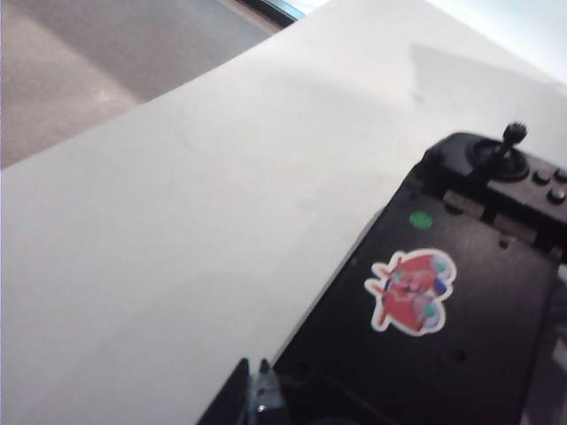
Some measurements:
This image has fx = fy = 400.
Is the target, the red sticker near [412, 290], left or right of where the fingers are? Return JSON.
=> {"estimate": "right"}
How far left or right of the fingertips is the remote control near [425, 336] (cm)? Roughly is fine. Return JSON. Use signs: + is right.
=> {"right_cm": 6}
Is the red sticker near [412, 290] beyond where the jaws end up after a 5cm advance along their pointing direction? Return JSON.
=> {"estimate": true}
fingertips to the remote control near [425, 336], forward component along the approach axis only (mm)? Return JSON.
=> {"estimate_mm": 51}
